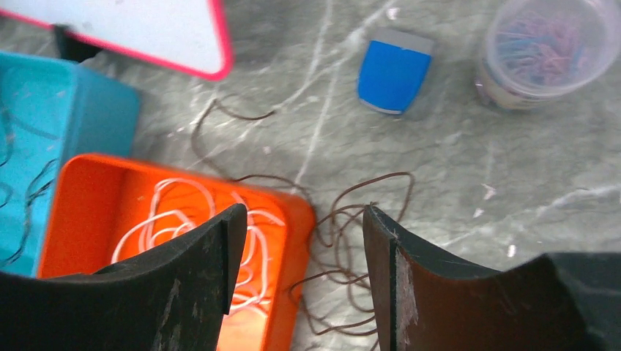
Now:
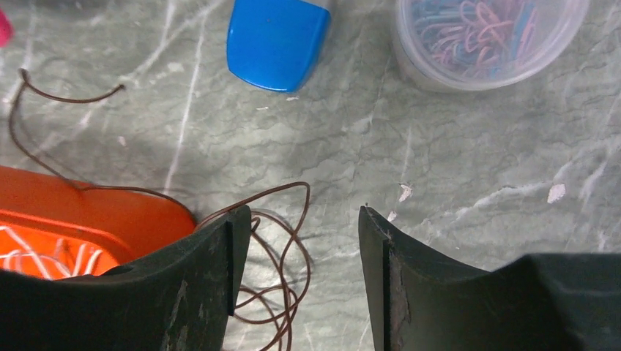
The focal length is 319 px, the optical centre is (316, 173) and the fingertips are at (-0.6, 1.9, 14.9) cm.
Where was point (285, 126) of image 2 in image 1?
[391, 139]
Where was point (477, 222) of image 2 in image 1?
[556, 219]
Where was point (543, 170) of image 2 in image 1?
[612, 175]
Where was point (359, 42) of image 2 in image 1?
[450, 79]
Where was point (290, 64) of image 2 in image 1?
[402, 93]
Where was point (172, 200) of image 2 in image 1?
[298, 195]
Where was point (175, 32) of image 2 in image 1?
[316, 76]
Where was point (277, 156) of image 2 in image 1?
[384, 162]
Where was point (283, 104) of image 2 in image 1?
[390, 124]
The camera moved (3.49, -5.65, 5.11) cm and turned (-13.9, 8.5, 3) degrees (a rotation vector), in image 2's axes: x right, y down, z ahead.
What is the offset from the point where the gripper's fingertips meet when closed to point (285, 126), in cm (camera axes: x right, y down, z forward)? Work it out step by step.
Same point in image 1: (391, 139)
Lens distortion: small
Corrected for the turn = (391, 139) rotated by (13.9, -8.5, -3) degrees = (341, 56)
Parallax in y = 56 - 126 = -70 px
Pixels from centre = 56 - 173 = -117 px
Depth = (focal length * move down - pixels from centre * move ahead) / parallax = (319 * (-5.65) - (-117) * 5.11) / (-70) = (-1802.35 - (-597.87)) / (-70) = -1204.48 / (-70) = 17.2 cm
Right of the camera = (x - centre x) * depth / focal length = (285 - 316) * 17.2 / 319 = -1.7 cm
Down from the camera = (y - centre y) * depth / focal length = (126 - 173) * 17.2 / 319 = -2.5 cm
Offset = (right, down, depth) - fingertips = (-1.7, -2.5, 17.2) - (-0.6, 1.9, 14.9) = (-1.1, -4.4, 2.3) cm
Between the fingers? no
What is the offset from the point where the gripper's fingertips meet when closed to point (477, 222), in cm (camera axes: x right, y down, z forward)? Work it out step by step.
Same point in image 1: (556, 219)
Lens distortion: small
Corrected for the turn = (556, 219) rotated by (13.9, -8.5, -3) degrees = (489, 130)
Parallax in y = 130 - 222 = -92 px
Pixels from centre = 130 - 173 = -43 px
Depth = (focal length * move down - pixels from centre * move ahead) / parallax = (319 * (-5.65) - (-43) * 5.11) / (-92) = (-1802.35 - (-219.73)) / (-92) = -1582.62 / (-92) = 17.2 cm
Right of the camera = (x - centre x) * depth / focal length = (477 - 316) * 17.2 / 319 = 8.7 cm
Down from the camera = (y - centre y) * depth / focal length = (222 - 173) * 17.2 / 319 = 2.6 cm
Offset = (right, down, depth) - fingertips = (8.7, 2.6, 17.2) - (-0.6, 1.9, 14.9) = (9.3, 0.7, 2.3) cm
Between the fingers? no
